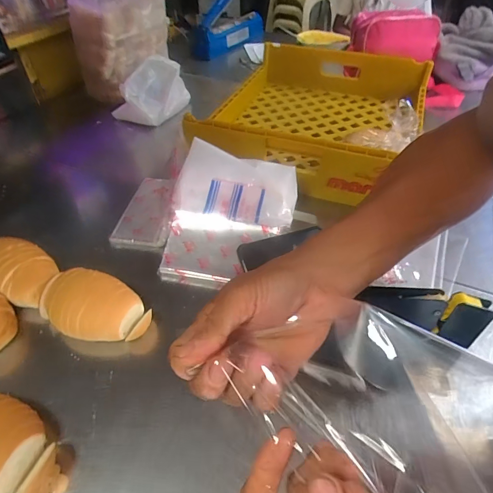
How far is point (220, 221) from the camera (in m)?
0.587
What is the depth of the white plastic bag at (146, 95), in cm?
98.8
